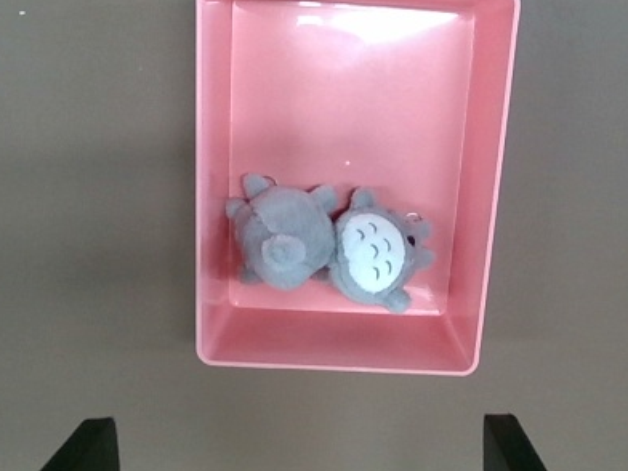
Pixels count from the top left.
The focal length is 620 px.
Q1. How far must I push the gripper forward so the fingertips line up with the pink bin at (346, 82)? Use mm. Leave out the unit.
A1. 421

Q2. Compute the lateral displacement of the small plush toy at (282, 226) from the center of the fingertips. Use mm. Leave out the unit. Use signs: + is right.
A2. -36

Q3. What forward distance along the gripper's pointing direction separates the fingertips from the small plush toy at (282, 226)? Use mm. Leave out the unit.
A3. 372

Q4. Shift the hand to face the pink bin at (346, 82): how much over and up or down? Use mm. Leave out the unit. Use signs: + is right and up.
A4. [+20, +120]

